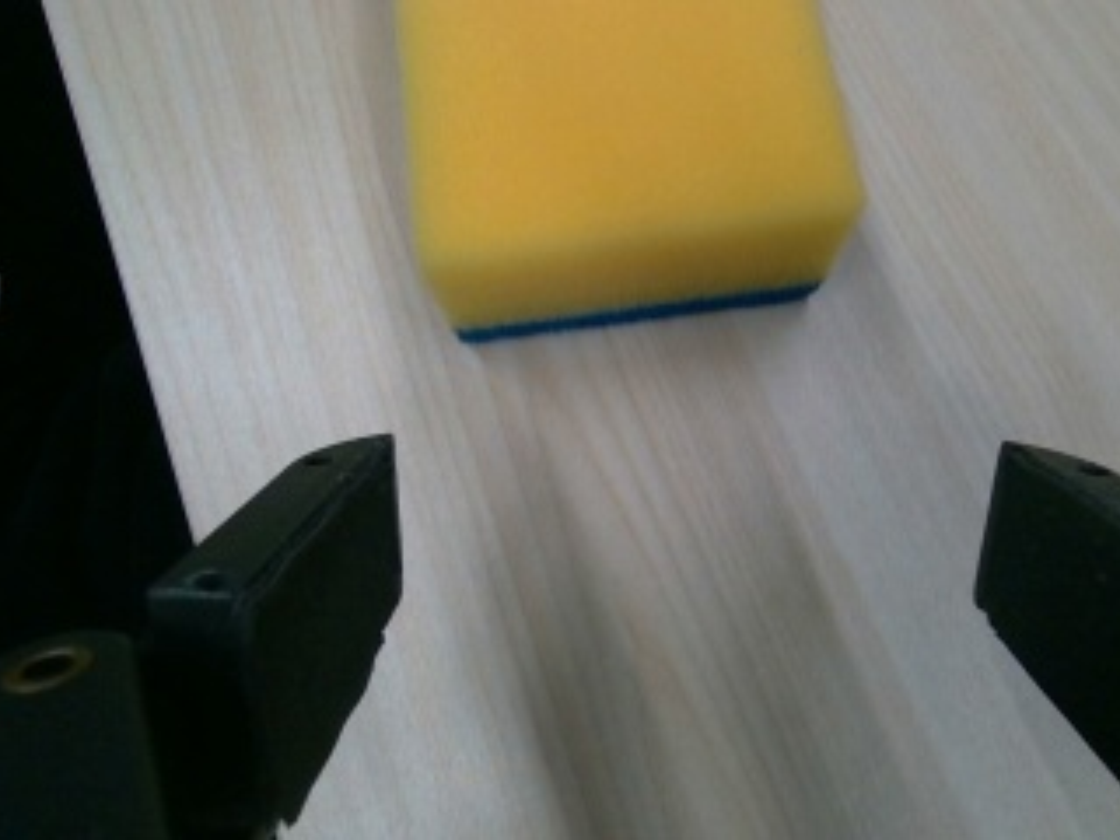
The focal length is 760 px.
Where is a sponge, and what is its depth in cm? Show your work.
Position in the image: (638, 187)
Edges: (412, 173), (848, 142)
Span in pixels = sqrt((848 - 412)^2 + (173 - 142)^2) = 437 px
True span: about 6.9 cm
Distance from the camera = focal length * true span / span in pixels = 760 * 6.9 / 437 = 12.0 cm
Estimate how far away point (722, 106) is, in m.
0.120
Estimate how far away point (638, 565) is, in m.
0.136
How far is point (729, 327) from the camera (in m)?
0.147
